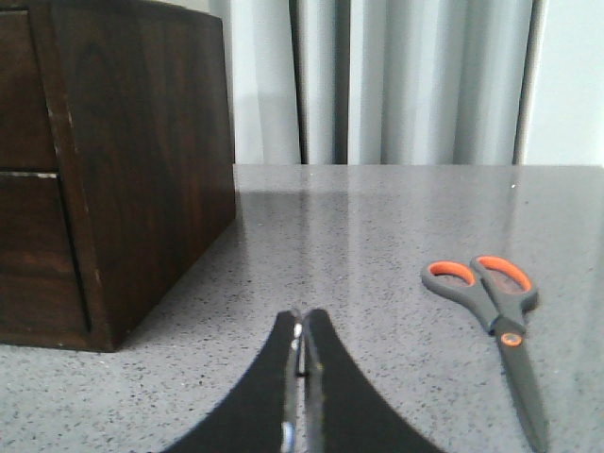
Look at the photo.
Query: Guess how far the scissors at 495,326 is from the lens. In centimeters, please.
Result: about 29.5 cm
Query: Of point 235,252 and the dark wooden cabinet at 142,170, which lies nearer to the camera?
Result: the dark wooden cabinet at 142,170
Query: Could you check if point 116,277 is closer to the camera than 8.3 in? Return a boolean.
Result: false
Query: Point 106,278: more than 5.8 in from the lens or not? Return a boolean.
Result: true
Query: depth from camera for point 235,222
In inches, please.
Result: about 19.9 in
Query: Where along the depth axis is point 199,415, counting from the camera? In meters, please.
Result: about 0.237 m
